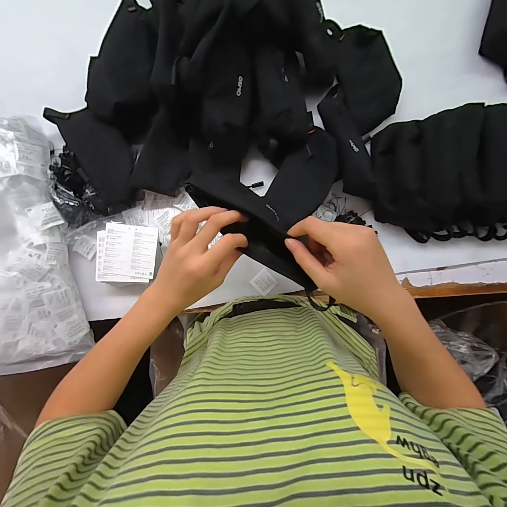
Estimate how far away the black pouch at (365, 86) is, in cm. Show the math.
Edge pixels: (346, 28), (384, 120)
Physical size ≈ 18.2 cm
Apparent size = √((384 - 346)² + (120 - 28)²) = 100 px
Focal length ≈ 240 px
Distance = focal length × physical size / apparent size = 240 × 18.2 / 100 = 43.7 cm
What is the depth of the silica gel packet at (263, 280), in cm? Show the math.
Edge pixels: (255, 289), (271, 274)
Physical size ≈ 4.1 cm
Apparent size = √((271 - 255)² + (289 - 274)²) = 22 px
Distance = focal length × physical size / apparent size = 240 × 4.1 / 22 = 44.7 cm
